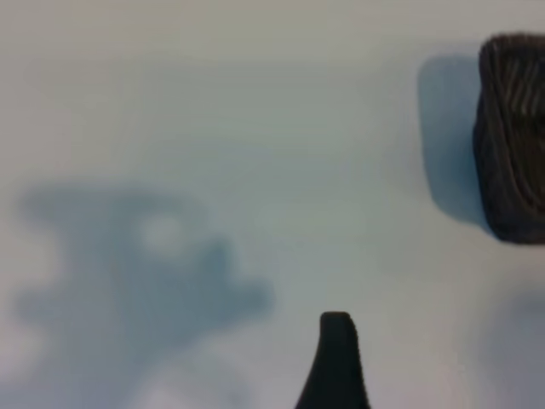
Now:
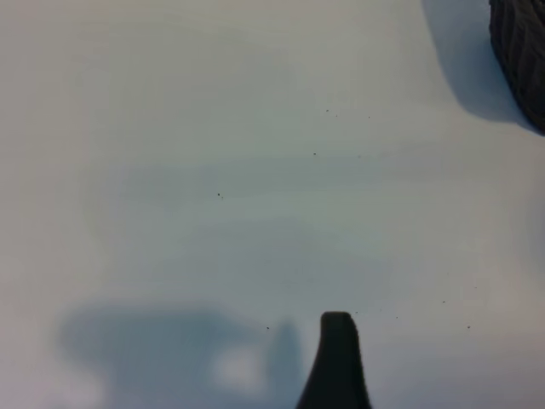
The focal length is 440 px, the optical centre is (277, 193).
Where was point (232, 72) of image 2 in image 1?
[231, 143]
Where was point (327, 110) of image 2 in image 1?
[310, 195]
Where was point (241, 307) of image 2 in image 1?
[212, 376]
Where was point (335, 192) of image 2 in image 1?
[306, 278]
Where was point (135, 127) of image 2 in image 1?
[138, 189]
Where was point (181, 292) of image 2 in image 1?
[163, 357]
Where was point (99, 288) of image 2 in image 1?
[92, 344]
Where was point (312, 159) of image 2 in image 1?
[290, 244]
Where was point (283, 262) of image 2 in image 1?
[252, 339]
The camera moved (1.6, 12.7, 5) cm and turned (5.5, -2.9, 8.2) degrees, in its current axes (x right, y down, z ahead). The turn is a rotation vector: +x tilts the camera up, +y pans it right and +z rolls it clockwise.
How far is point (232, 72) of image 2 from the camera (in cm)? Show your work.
Match in image 1: (231, 143)
Lens distortion: small
Without the rotation = (231, 143) rotated by (-5.5, 2.9, -8.2) degrees = (250, 191)
Shift in y = 191 − 72 = 119 px
Pixels from centre = 191 − 193 = -2 px
Depth = (focal length × move down − pixels from centre × move ahead) / shift = (440 × 12.7 − (-2) × 5) / 119 = (5588 − (-10)) / 119 = 5598 / 119 = 47.0 cm
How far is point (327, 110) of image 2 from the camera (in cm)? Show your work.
Match in image 1: (310, 195)
Lens distortion: small
Without the rotation = (310, 195) rotated by (-5.5, 2.9, -8.2) degrees = (336, 231)
Shift in y = 231 − 110 = 121 px
Pixels from centre = 231 − 193 = 38 px
Depth = (focal length × move down − pixels from centre × move ahead) / shift = (440 × 12.7 − 38 × 5) / 121 = (5588 − 190) / 121 = 5398 / 121 = 44.6 cm
